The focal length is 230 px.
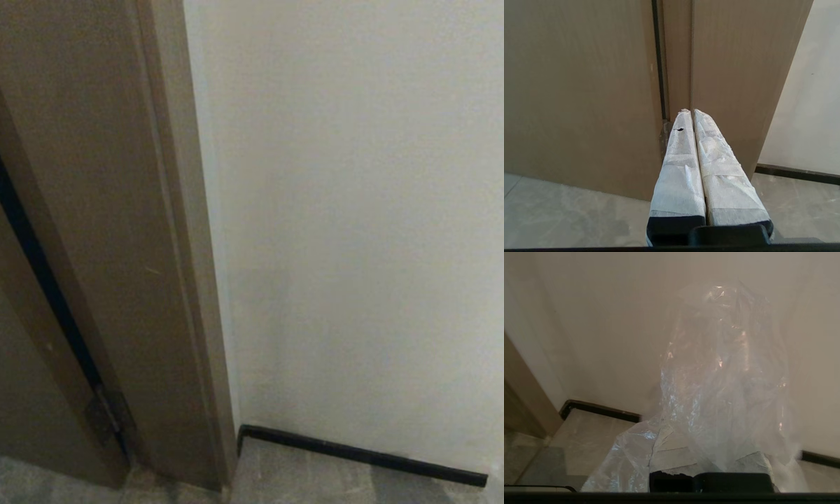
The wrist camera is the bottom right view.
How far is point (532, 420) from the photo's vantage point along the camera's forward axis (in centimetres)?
73.1

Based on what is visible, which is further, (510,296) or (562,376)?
(562,376)

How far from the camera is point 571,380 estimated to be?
0.792 m

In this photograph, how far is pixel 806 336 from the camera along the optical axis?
439 mm

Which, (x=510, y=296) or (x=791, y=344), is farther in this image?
(x=510, y=296)

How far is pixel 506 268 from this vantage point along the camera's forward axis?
52.5 cm

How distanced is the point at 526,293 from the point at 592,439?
1.625ft

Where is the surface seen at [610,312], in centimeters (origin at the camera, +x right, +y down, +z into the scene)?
(-14.3, -15.1, 52.9)

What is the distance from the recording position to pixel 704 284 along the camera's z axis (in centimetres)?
42.4

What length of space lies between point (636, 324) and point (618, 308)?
0.052m

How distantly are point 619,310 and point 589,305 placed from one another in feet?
0.244

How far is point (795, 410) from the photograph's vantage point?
1.931 ft

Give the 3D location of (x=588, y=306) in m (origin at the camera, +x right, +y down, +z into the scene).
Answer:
(-0.195, -0.167, 0.534)

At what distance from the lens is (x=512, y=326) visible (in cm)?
60.3

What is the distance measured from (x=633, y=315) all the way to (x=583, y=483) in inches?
21.32

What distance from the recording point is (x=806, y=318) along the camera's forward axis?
1.364 ft

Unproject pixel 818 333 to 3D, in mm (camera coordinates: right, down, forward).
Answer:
(283, -86, 429)

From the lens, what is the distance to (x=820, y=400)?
21.37 inches

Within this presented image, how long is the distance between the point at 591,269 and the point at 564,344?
0.275 metres

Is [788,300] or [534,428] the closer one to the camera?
[788,300]

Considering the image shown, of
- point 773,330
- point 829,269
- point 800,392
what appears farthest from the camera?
point 800,392

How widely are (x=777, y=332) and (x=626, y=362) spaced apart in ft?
1.285

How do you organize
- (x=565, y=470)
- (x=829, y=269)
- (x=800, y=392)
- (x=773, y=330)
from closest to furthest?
1. (x=829, y=269)
2. (x=773, y=330)
3. (x=800, y=392)
4. (x=565, y=470)
